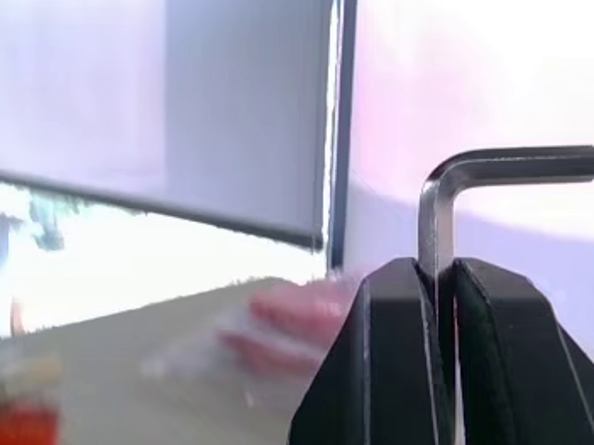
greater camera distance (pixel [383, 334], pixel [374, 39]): pixel [374, 39]
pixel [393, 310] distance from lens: 0.077 meters
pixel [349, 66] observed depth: 0.924 meters
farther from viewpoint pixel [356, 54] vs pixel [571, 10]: pixel [356, 54]
